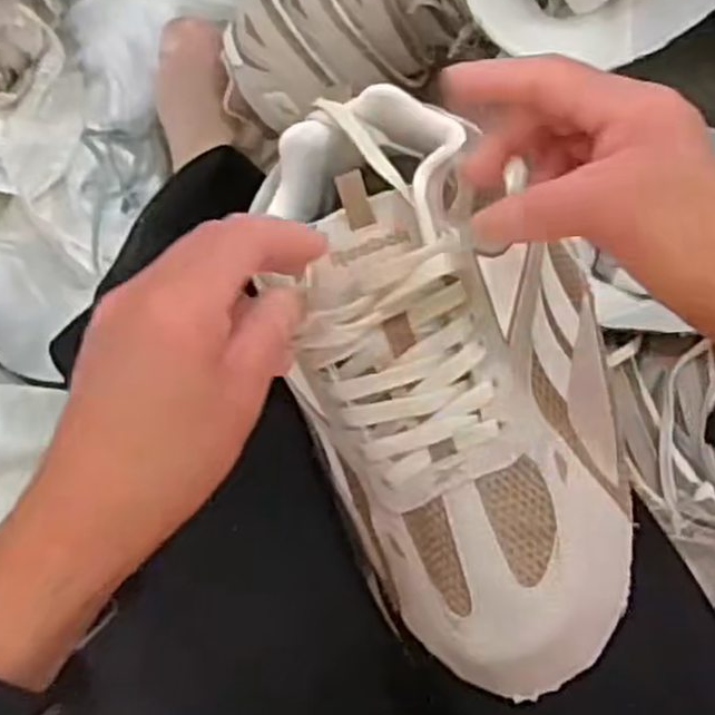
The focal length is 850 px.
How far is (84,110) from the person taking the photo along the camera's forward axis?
0.777 metres

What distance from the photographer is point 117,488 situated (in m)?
0.260

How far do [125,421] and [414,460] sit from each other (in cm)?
12.1

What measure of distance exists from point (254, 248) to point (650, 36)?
0.411m

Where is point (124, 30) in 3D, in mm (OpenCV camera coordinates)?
(-213, -300, 779)

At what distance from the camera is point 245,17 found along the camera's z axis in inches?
26.21

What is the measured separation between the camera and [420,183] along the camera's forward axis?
1.086 ft

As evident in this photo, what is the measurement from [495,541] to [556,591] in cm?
2.8

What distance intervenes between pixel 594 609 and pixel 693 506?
0.263m

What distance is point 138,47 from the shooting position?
779mm

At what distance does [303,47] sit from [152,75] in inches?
7.27

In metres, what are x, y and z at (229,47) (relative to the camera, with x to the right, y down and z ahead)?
(-0.103, -0.252, 0.682)

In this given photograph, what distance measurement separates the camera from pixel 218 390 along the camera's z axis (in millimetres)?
271

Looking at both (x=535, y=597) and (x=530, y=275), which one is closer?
(x=535, y=597)

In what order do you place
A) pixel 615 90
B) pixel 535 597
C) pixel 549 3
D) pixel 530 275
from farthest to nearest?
pixel 549 3 > pixel 530 275 > pixel 535 597 > pixel 615 90

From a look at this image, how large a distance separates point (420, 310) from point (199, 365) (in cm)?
10.3

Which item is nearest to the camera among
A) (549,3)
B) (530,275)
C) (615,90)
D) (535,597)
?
(615,90)

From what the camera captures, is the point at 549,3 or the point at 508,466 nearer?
the point at 508,466

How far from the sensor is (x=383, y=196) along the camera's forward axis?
0.352 meters

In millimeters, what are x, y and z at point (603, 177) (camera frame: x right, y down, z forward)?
(78, -57, 259)

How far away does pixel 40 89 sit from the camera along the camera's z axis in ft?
2.531

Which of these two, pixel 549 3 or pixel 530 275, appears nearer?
pixel 530 275

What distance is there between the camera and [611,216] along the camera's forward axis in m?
0.258
